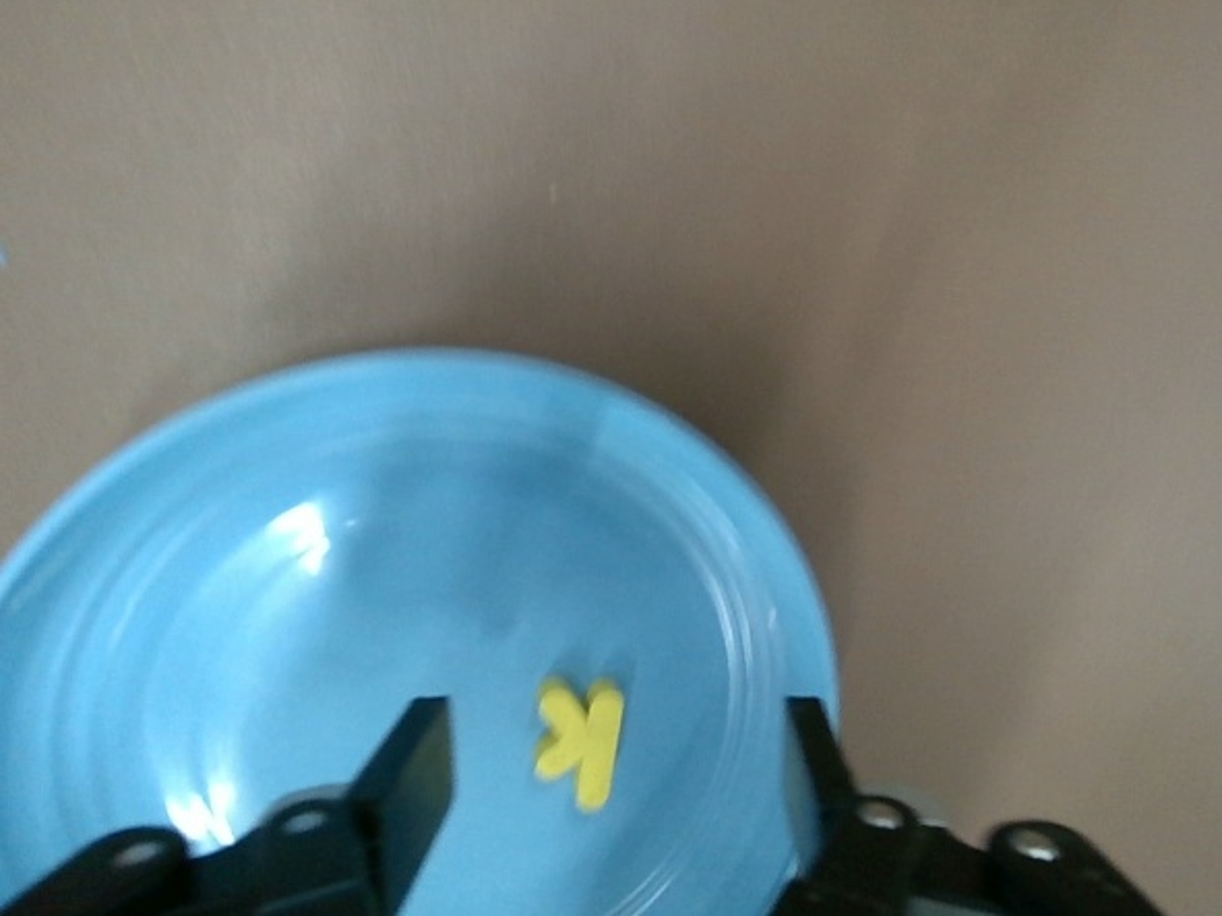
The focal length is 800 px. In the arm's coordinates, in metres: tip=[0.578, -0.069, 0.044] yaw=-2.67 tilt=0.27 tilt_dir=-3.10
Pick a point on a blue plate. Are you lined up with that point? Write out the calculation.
Blue plate: pixel (251, 524)
Where the gripper would land: (585, 637)
Offset right in the picture ≈ -0.074 m
Offset up in the picture ≈ 0.039 m
Picture right, in the arm's axes = (cos(yaw), sin(yaw)) = (cos(-2.67), sin(-2.67)) = (-0.891, -0.454)
Picture up, in the arm's axes = (-sin(yaw), cos(yaw)) = (0.454, -0.891)
Move = offset right × picture right + offset up × picture up = -0.074 × (-0.891, -0.454) + 0.039 × (0.454, -0.891) = (0.084, -0.001) m
Goal = tip + move = (0.578, -0.069) + (0.084, -0.001) = (0.662, -0.070) m
Length of the move = √(0.084² + (-0.001)²) = 0.084 m
Lined up (within 0.02 m)? 0.084 ≥ 0.02, so no
